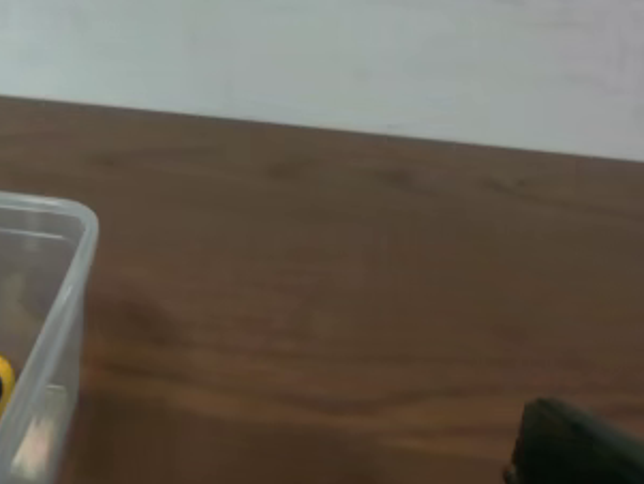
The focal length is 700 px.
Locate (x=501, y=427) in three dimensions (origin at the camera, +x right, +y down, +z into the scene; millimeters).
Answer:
(81, 86, 356)

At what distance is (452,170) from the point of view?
584 millimetres

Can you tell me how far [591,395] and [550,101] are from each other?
1.002ft

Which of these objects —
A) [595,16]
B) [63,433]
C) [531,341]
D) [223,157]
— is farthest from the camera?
[595,16]

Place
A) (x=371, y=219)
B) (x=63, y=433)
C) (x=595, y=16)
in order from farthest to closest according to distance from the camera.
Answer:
(x=595, y=16), (x=371, y=219), (x=63, y=433)

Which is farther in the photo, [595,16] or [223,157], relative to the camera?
[595,16]

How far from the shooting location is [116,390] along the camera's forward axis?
32.4cm

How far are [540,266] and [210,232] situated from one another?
212 millimetres

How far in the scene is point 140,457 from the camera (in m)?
0.296

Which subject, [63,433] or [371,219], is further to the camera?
[371,219]

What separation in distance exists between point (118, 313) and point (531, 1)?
0.405 m

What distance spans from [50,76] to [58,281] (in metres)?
0.363

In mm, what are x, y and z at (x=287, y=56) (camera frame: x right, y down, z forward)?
(-30, -156, 584)

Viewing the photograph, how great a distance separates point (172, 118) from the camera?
58.9 cm

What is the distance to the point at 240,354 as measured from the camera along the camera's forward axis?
362 millimetres

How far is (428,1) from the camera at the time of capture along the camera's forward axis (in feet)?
1.854

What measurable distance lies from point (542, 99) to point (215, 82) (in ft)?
0.890

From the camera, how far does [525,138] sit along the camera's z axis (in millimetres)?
633

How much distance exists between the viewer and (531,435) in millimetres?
100

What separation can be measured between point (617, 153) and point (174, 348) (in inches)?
17.69

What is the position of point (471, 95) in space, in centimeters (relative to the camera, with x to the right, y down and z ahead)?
(12.1, -12.3, 61.0)

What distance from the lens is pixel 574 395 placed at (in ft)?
1.262

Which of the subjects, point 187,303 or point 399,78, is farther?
point 399,78
